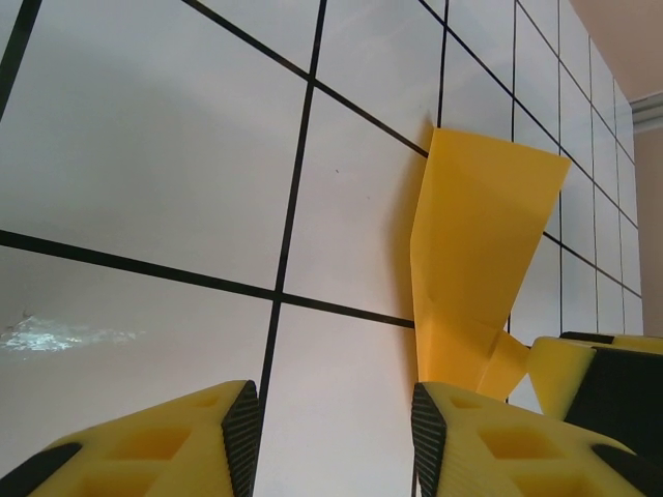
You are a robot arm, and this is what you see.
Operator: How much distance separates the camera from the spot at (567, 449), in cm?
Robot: 6.2 cm.
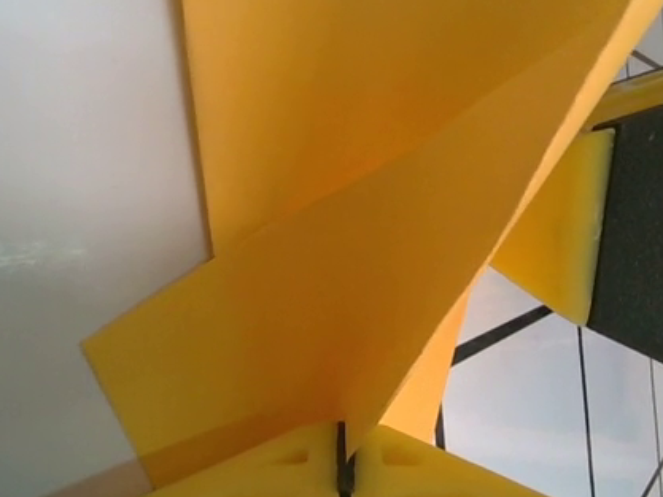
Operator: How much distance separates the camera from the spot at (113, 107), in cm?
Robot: 7.9 cm.
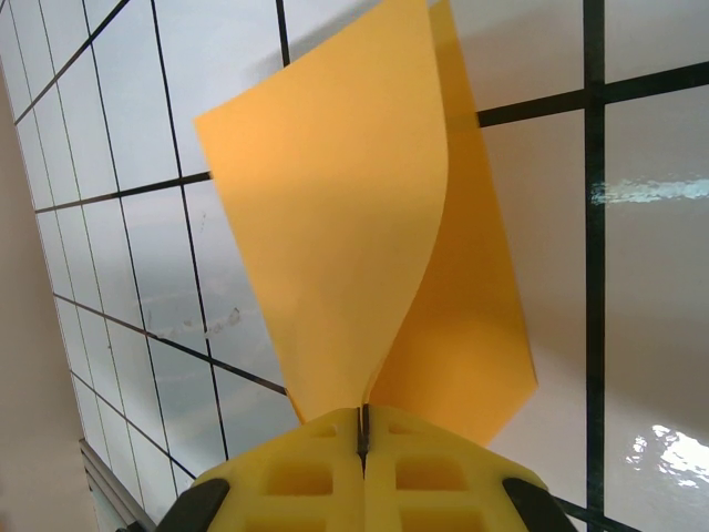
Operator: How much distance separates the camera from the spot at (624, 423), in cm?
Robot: 9.9 cm.
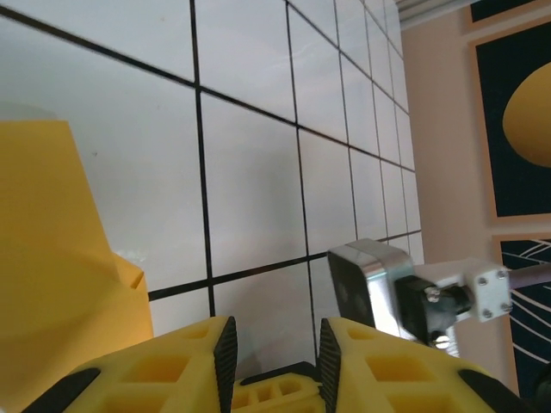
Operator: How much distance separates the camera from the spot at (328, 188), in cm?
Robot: 29.3 cm.
